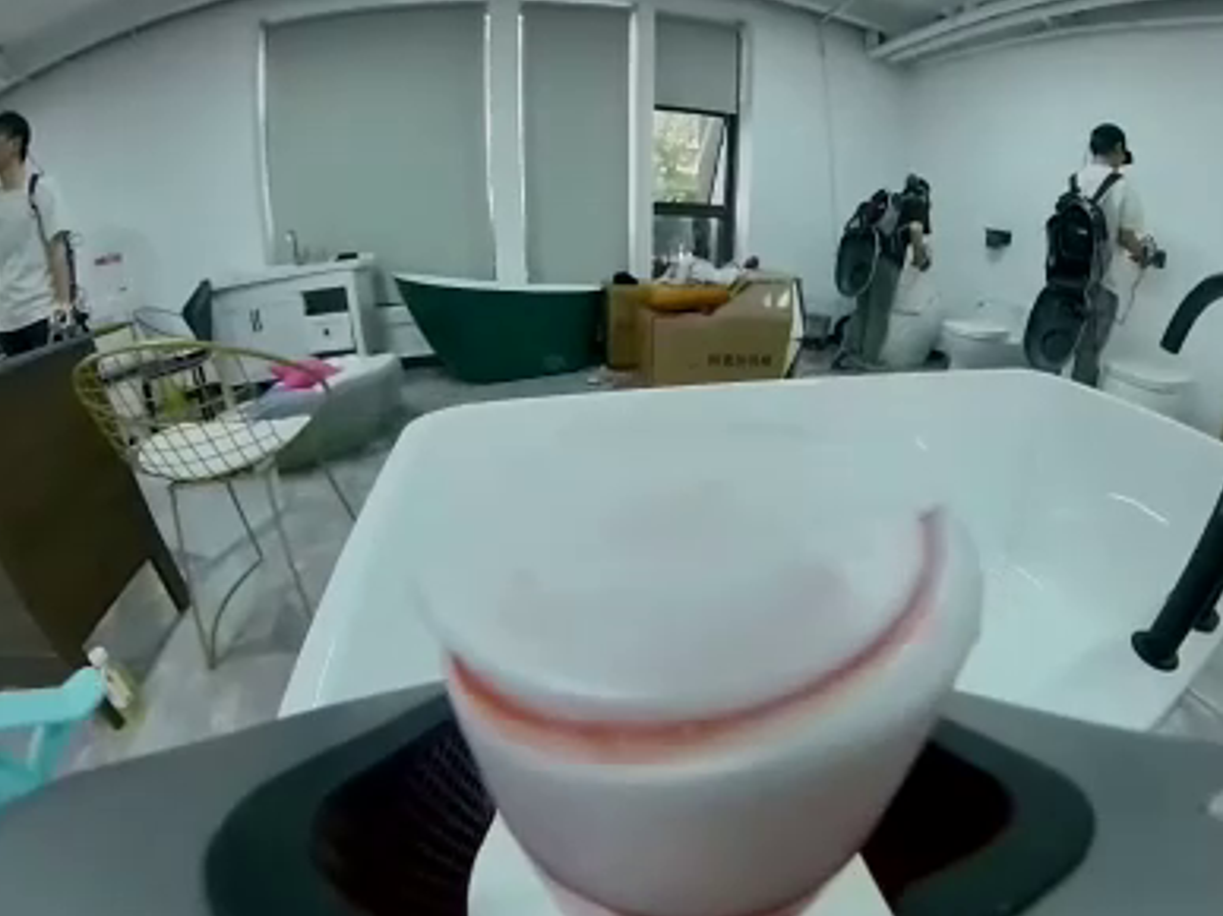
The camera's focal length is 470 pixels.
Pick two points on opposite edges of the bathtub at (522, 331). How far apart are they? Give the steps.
Physical size ~ 101.0 cm
Endpoints: (418, 325), (598, 337)
Apparent size = sqrt((598 - 418)**2 + (337 - 325)**2) = 180 px
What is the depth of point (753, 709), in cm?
7.3
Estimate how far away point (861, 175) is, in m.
3.21
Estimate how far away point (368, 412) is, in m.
1.75
